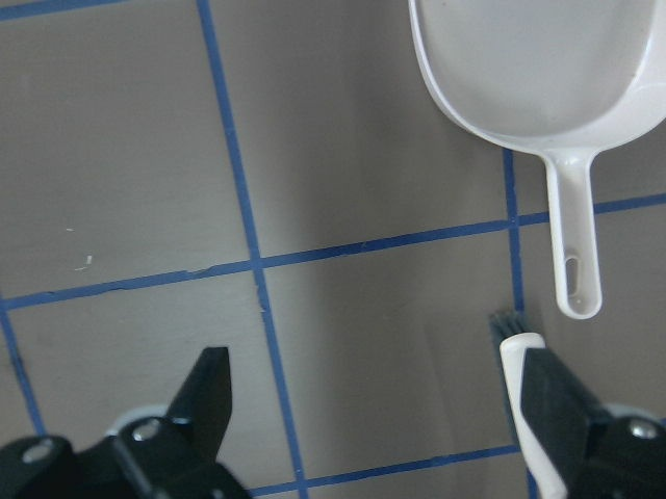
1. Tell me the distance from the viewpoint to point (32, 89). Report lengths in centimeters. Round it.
About 39cm from the camera.
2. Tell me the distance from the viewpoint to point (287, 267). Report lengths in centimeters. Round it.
About 43cm from the camera.
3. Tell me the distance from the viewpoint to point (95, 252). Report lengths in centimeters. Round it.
About 41cm from the camera.
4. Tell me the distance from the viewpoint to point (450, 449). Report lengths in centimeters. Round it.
About 47cm from the camera.
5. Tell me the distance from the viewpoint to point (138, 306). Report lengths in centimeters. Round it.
About 42cm from the camera.
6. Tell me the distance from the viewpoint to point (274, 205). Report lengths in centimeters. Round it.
About 41cm from the camera.
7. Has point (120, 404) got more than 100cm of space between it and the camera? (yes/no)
No
